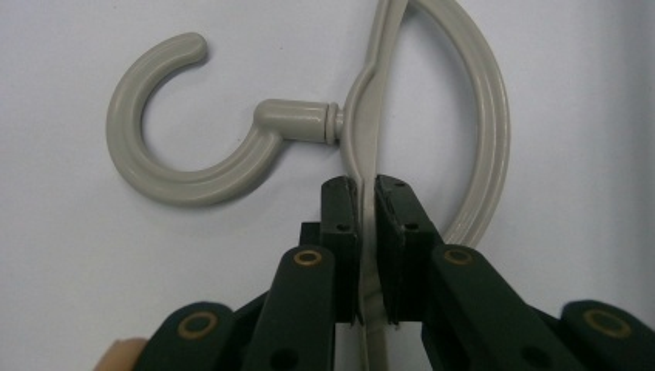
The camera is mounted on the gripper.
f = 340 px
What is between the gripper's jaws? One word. Hanger
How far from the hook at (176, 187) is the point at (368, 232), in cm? Approximately 6.6 cm.
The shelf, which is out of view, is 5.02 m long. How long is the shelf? The shelf is 5.02 m long.
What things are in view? A grey plastic hanger, a black gripper and a pale surface are in view.
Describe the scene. A black two-jaw gripper reaches in from the bottom of the view and holds a grey plastic hanger between its jaws. The hanger's curved hook points to the left. Everything is seen against a plain, pale surface.
